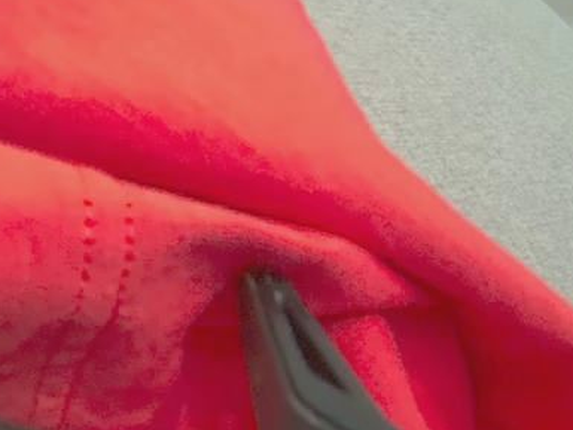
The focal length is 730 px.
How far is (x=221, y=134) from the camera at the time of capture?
0.368 ft

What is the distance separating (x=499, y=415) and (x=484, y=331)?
0.02 meters

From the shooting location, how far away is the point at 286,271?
4.53 inches

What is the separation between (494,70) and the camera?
1.172 feet

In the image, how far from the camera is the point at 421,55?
321mm

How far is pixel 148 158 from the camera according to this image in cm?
10.9

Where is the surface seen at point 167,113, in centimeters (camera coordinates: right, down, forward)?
(-1.7, -1.5, 11.0)

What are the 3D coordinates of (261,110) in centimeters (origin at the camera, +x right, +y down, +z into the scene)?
(-0.4, -1.6, 11.9)

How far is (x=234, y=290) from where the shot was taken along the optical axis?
11.1 centimetres

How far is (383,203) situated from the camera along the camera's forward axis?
0.402 ft

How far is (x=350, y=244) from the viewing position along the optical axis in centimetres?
12.2

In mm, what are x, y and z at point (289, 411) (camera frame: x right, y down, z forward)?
(0, 23, 88)

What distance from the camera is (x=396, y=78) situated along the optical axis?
0.29 meters
